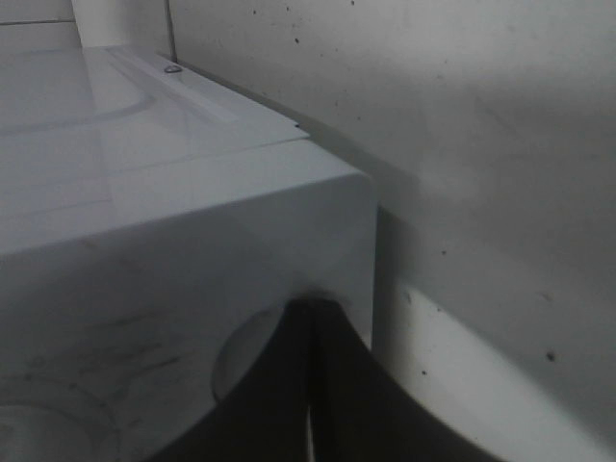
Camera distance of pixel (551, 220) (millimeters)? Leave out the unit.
97
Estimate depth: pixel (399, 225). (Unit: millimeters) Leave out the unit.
142
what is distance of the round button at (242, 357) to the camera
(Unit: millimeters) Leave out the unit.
114
